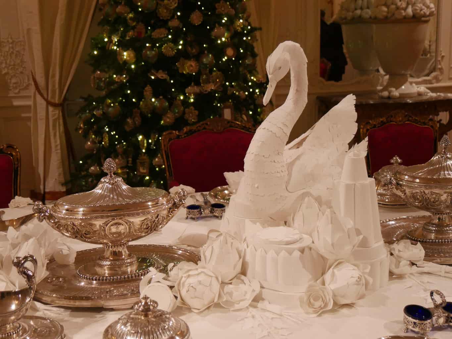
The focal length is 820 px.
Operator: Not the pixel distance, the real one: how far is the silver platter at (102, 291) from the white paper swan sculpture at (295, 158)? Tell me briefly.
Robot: They're about 0.69m apart.
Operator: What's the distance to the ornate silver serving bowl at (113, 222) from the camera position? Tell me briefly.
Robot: I'd say 2.14m.
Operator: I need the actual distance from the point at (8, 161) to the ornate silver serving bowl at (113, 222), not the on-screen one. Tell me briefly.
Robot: Looks like 1.42m.
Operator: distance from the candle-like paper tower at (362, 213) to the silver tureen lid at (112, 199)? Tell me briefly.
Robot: Best guess: 0.66m.
